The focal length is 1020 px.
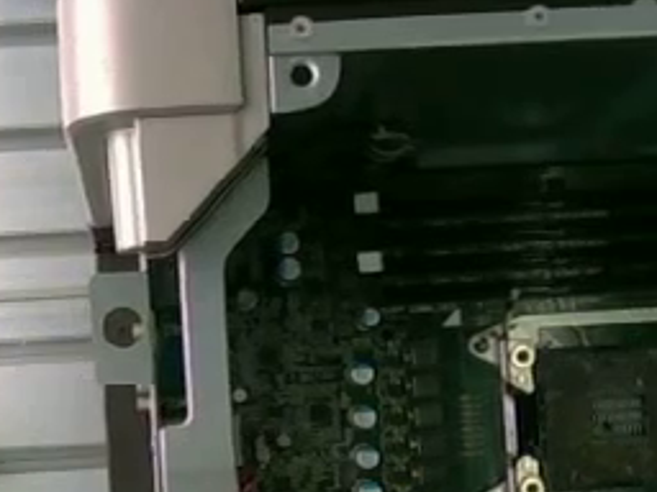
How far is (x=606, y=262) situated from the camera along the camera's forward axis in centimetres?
38.2

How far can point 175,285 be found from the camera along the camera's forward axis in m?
0.222

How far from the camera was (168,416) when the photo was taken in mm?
218

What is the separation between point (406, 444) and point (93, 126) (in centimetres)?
18.7

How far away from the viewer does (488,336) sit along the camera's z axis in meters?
0.370

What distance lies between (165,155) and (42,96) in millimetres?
185

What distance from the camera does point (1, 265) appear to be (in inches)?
14.37

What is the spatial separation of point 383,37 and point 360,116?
7.7cm

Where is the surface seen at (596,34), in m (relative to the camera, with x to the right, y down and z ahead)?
(0.055, -0.043, 0.231)

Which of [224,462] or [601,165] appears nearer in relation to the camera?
[224,462]

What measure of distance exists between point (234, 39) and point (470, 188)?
17.8cm

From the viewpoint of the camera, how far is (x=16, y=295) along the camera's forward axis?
1.194ft

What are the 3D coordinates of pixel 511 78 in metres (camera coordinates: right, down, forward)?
(0.043, -0.039, 0.262)

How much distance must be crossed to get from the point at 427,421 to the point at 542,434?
4.3cm

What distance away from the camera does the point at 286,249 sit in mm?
356

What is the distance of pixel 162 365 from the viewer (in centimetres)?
21.9

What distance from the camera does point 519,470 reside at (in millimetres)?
364

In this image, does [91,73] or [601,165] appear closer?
[91,73]

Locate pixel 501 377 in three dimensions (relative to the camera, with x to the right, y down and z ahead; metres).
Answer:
(0.060, 0.047, 0.367)
